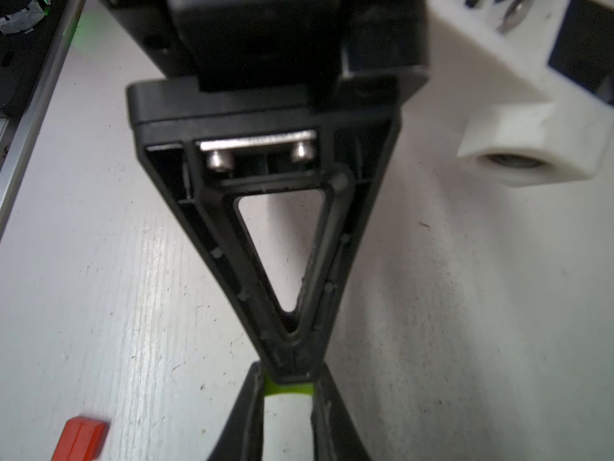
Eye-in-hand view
**From the viewpoint of this shot, is point (39, 281) under 60 millimeters away?**
nope

**Going by depth from the camera, is point (63, 407) the nearer one relative to point (562, 398)?**
yep

**Is point (53, 75) located more distant from the camera compared to point (380, 342)?**
yep

**Guess how far point (481, 251) is from the lens. Measure in millimeters. Digits only.**
201

**Depth to point (452, 220), please. Measure in millimeters. Digits only.**
206

**How much is the distance from point (39, 281) to point (380, 342)? Measure in millimeters. Digits only.**
214

**I'm wondering how far point (63, 407) is from point (481, 251). Measure in millimeters. Digits only.**
278

**I'm wondering how far point (53, 75) is from point (562, 398). Measure in millimeters. Digits only.**
427

